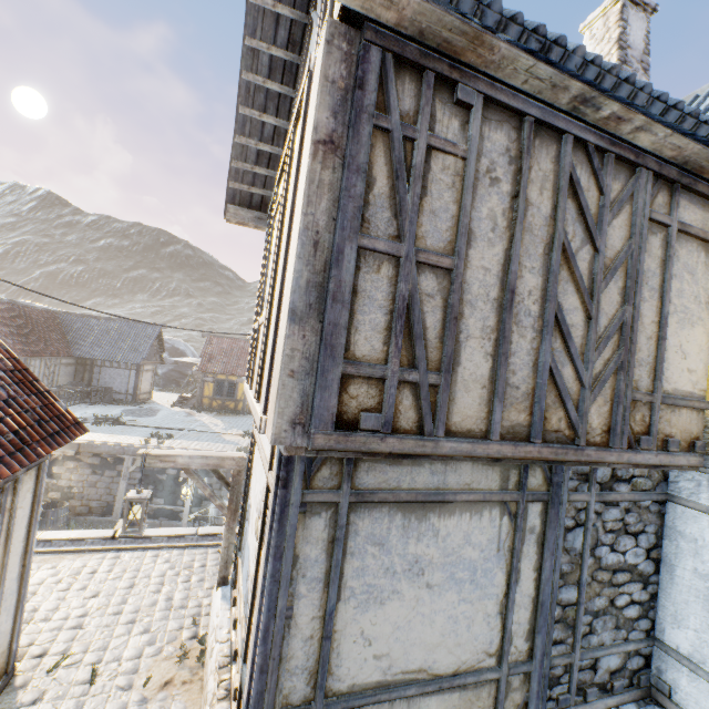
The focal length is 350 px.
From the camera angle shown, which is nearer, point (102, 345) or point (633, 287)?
point (633, 287)

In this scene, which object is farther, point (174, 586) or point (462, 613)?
point (174, 586)

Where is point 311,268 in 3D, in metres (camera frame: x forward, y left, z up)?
(2.46, 0.30, 0.60)

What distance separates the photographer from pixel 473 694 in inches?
141

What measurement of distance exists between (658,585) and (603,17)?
1001 centimetres

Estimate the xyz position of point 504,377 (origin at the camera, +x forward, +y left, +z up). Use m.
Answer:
(2.91, -1.23, -0.19)

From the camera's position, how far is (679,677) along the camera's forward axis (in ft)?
13.8

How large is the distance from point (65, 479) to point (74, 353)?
1325 cm

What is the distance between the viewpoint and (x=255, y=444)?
525cm

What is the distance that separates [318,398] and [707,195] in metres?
4.66

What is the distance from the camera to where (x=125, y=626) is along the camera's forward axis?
571 centimetres

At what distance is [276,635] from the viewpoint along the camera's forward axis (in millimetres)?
2896

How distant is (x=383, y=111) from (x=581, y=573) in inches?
200

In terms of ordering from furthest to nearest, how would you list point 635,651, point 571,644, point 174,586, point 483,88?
point 174,586, point 635,651, point 571,644, point 483,88

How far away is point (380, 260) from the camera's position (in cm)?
259

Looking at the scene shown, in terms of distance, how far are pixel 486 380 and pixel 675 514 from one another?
3778 mm

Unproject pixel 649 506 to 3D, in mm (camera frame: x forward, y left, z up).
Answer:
(4445, -3702, -1910)

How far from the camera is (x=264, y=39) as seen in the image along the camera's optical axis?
5.00m

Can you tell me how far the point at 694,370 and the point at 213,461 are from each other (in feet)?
20.2

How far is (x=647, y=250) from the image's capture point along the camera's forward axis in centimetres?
354

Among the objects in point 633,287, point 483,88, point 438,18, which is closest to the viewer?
point 438,18

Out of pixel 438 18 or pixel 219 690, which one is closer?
pixel 438 18

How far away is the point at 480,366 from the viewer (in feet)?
9.45
